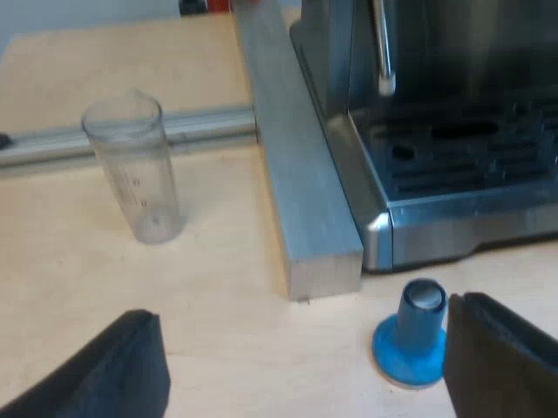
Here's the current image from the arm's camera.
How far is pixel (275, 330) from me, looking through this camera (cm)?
36.1 cm.
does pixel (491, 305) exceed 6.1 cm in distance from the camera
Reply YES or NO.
YES.
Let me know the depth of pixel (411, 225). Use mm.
359 mm.
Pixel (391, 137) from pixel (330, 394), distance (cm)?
20.1 cm.
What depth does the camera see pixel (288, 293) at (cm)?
37.6 cm.
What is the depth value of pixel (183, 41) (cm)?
64.2 cm.
